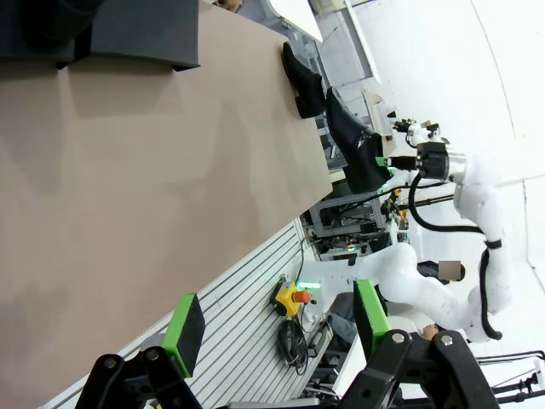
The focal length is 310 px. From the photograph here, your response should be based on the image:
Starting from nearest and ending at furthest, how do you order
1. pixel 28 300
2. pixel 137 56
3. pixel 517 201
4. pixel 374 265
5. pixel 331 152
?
1. pixel 28 300
2. pixel 137 56
3. pixel 374 265
4. pixel 331 152
5. pixel 517 201

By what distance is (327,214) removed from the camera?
2.828 meters

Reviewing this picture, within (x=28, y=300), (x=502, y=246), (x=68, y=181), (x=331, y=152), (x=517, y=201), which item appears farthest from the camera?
(x=517, y=201)

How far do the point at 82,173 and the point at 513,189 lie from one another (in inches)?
187.44

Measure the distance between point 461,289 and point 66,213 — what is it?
472.8 centimetres

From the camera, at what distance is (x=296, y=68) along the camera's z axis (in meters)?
0.925

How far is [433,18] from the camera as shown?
10.625ft

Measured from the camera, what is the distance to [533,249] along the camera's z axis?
344.1cm

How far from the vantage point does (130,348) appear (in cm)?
49.0

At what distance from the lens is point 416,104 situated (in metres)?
3.736

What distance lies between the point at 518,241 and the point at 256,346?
4.592m

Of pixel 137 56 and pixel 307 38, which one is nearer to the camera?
pixel 137 56

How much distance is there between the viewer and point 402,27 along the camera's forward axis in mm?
3465

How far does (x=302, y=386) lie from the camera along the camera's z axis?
95.5 centimetres

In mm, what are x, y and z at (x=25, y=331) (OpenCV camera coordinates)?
(-270, 133, 241)

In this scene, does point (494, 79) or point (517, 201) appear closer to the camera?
point (494, 79)

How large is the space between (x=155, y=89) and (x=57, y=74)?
18.1 centimetres

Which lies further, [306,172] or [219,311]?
[306,172]

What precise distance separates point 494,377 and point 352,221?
7.320 feet

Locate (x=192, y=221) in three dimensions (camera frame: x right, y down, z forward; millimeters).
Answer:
(-135, 20, 503)

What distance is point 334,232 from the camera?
8.915ft

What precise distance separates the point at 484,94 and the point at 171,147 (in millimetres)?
4326

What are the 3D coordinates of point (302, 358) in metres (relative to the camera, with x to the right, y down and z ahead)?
(0.096, 0.489, 0.935)
